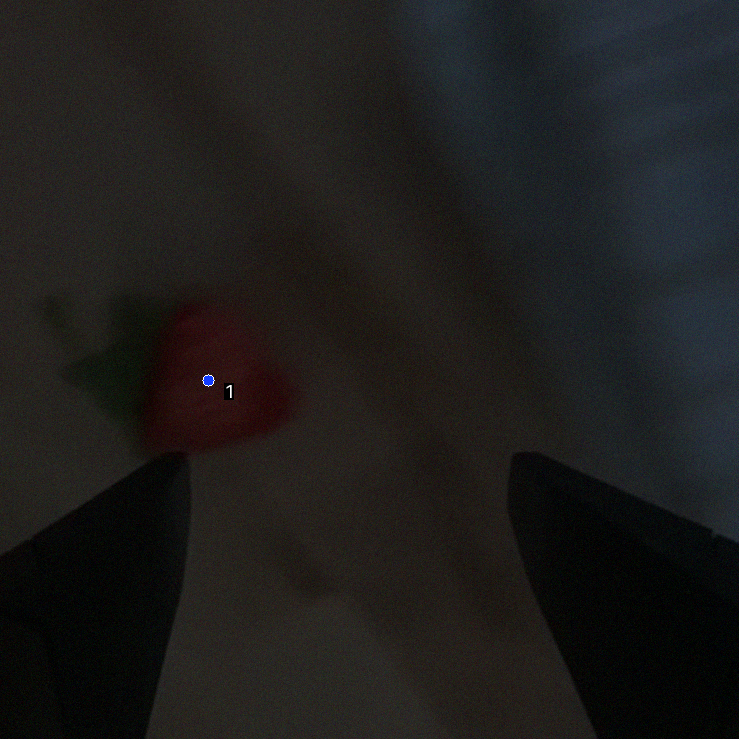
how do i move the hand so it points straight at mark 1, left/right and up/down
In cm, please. 3.2cm to the left; 0.1cm up
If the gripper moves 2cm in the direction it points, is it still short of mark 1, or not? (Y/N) Y
